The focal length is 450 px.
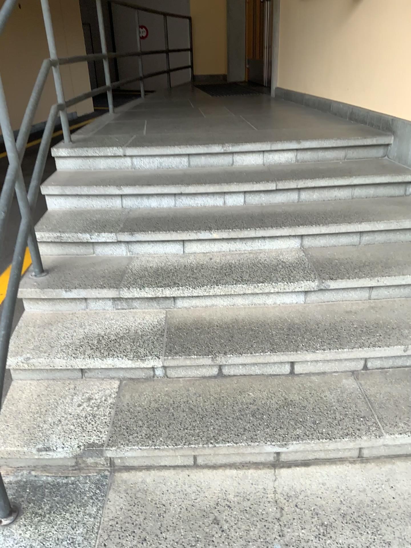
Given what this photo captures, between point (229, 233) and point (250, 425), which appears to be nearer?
point (250, 425)

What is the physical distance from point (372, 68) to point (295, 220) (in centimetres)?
127

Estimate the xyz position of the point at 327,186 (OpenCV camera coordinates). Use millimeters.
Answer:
(699, -465, 2584)

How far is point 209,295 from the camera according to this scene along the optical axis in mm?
2113

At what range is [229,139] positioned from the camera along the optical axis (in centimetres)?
289

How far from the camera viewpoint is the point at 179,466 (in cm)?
166

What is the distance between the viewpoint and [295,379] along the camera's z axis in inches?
74.2

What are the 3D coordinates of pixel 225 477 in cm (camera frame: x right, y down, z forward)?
(7, 75, 162)

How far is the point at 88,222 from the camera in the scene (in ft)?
7.93

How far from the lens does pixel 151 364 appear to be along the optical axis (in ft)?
5.98

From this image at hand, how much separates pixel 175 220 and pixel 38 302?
791 mm

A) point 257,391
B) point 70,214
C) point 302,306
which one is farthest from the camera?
point 70,214

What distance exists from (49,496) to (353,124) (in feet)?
9.44

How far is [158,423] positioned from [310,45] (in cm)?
347

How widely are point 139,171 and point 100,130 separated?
0.75m

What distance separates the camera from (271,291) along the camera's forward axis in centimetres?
210

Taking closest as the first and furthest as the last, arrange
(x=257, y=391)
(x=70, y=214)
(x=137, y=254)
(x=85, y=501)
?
(x=85, y=501), (x=257, y=391), (x=137, y=254), (x=70, y=214)

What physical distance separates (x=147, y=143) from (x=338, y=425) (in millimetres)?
1988

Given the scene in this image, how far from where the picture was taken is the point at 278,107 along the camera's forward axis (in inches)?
159

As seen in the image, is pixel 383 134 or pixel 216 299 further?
pixel 383 134

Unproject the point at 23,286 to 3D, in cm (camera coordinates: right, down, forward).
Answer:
(-84, 9, 211)

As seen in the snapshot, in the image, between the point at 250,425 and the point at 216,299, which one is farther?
the point at 216,299

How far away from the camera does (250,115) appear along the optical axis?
3.65 m
